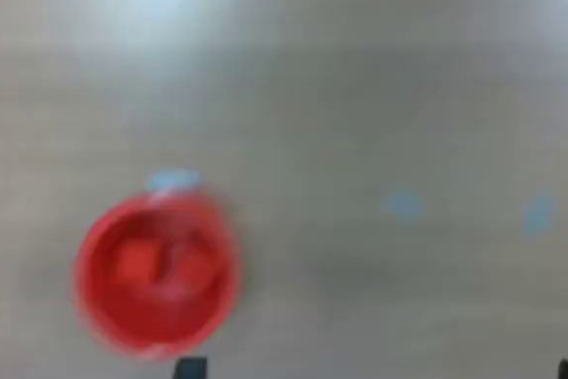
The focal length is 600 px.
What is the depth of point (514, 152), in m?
0.41
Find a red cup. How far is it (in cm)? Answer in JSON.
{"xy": [159, 268], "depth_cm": 41.6}
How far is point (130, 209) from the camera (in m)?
0.35
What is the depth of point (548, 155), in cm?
41.3
